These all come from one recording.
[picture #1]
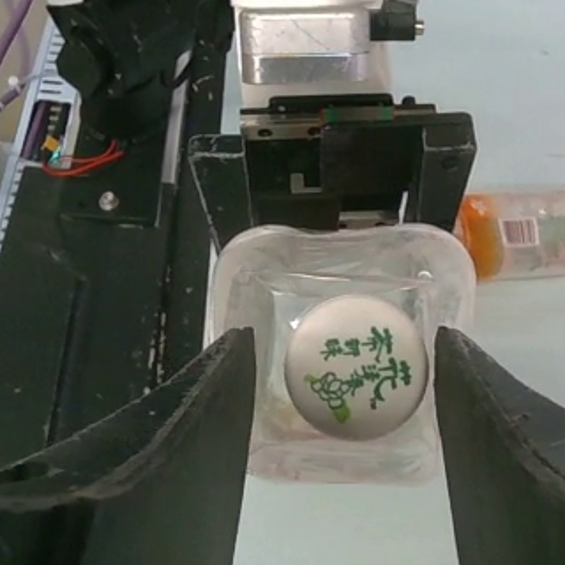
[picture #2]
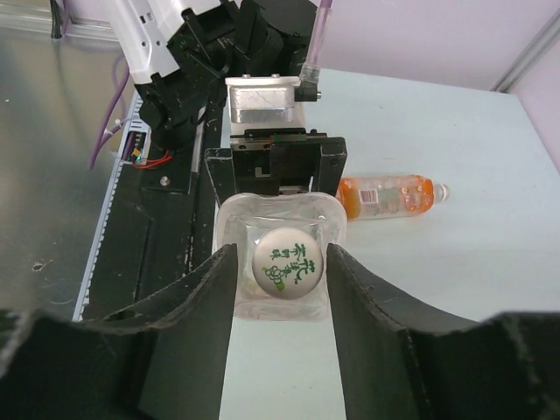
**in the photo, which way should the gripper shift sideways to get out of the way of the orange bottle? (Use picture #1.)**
left

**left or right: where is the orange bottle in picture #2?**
right

